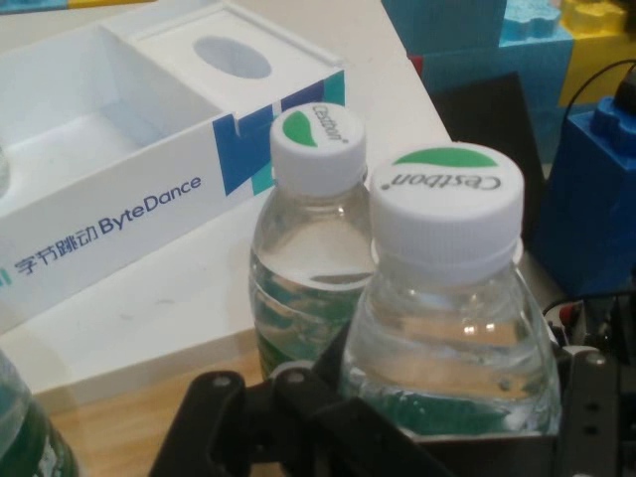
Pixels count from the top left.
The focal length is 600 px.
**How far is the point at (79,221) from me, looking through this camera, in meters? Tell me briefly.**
Looks like 0.369 m.

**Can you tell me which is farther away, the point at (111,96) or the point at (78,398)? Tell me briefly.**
Farther: the point at (111,96)

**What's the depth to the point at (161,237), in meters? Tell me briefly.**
Roughly 0.420 m.

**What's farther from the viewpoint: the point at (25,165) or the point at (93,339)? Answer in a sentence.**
The point at (25,165) sits farther back.

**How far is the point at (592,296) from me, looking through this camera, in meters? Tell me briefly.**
0.703 m.

